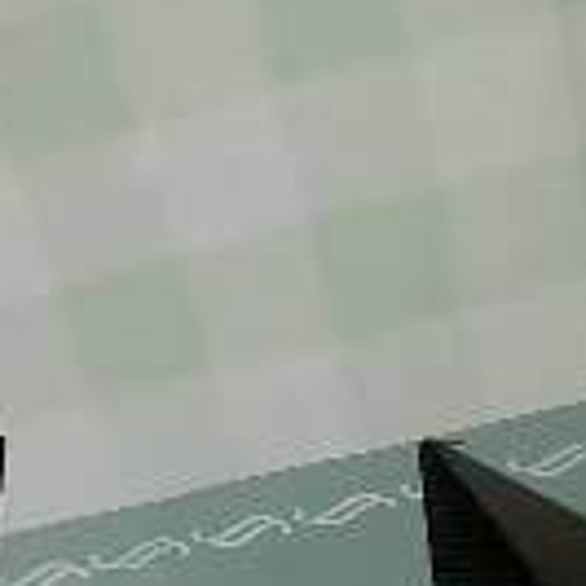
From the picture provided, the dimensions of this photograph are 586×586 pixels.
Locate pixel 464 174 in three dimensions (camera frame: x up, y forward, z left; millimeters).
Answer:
(34, 310, -49)

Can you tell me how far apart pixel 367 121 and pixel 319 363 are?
2.99 inches

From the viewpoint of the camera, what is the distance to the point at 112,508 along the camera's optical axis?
0.344m

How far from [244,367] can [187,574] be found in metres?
0.079

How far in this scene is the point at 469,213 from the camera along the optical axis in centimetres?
31.4

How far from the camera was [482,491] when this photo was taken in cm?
10.5

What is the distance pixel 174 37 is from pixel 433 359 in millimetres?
124

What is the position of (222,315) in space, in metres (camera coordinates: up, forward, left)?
(-0.007, 0.322, 0.021)

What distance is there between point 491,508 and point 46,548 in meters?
0.276

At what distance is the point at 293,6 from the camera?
29.3cm

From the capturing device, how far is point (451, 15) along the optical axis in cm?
29.5

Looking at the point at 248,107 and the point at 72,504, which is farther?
the point at 72,504

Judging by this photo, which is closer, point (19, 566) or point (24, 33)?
point (24, 33)

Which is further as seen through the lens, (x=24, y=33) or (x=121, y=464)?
(x=121, y=464)

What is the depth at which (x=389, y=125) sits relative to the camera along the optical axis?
0.999ft

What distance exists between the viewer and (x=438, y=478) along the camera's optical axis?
0.386ft

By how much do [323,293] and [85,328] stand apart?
0.074 metres

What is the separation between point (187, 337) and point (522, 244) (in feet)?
0.341

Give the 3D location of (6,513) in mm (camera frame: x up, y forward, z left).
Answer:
(-73, 343, 94)

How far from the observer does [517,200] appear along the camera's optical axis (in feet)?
1.026

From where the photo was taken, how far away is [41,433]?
33.4cm
